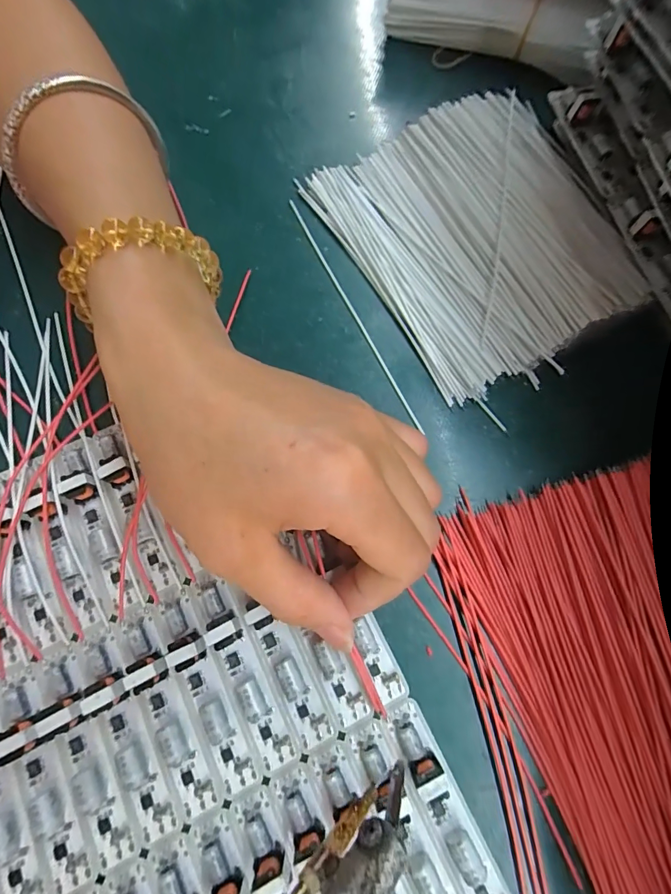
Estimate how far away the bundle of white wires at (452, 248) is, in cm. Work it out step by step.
Edges: (374, 151), (535, 384)
Real size ≈ 13.7 cm
Apparent size = √((535 − 374)² + (384 − 151)²) = 283 px
Focal length ≈ 420 px
Depth = focal length × real size ÷ apparent size = 420 × 13.7 ÷ 283 = 20.3 cm
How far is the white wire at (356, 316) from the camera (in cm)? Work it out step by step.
Edges: (288, 199), (422, 433)
Real size ≈ 13.1 cm
Apparent size = √((422 − 288)² + (433 − 199)²) = 270 px
Depth = focal length × real size ÷ apparent size = 420 × 13.1 ÷ 270 = 20.4 cm
